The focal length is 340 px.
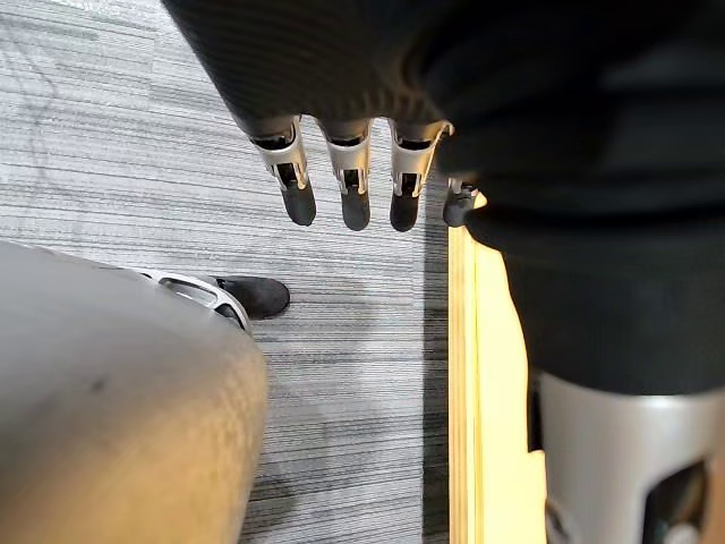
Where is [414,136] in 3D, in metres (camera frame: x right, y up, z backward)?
(0.014, 0.051, -0.122)

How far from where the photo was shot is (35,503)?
0.242 feet

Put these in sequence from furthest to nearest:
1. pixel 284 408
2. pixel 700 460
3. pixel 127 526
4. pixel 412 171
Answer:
pixel 284 408, pixel 412 171, pixel 127 526, pixel 700 460

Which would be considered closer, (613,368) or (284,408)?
(613,368)

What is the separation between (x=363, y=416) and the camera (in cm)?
57.2

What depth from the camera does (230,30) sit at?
6.2 cm

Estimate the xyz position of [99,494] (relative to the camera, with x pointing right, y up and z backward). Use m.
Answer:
(-0.070, -0.054, -0.086)

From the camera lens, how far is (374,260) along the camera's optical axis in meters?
0.615

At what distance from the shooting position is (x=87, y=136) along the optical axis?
516mm

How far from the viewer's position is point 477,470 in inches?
16.03

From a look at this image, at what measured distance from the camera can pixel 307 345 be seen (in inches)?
22.04

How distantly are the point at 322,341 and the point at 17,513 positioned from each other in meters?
0.501

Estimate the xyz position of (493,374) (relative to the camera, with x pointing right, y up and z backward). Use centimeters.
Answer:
(14.5, -11.6, -42.6)

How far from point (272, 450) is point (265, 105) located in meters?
0.552

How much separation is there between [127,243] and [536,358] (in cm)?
60.4

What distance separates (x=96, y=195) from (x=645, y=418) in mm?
661

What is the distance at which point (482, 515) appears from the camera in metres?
0.400

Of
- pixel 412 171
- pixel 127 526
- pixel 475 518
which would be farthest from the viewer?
pixel 475 518

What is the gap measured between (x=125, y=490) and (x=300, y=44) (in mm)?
117

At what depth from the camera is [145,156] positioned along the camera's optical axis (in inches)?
20.98

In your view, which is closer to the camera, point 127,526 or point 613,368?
point 613,368

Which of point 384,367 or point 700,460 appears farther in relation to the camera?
point 384,367

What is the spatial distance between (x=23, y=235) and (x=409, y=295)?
1.915 ft
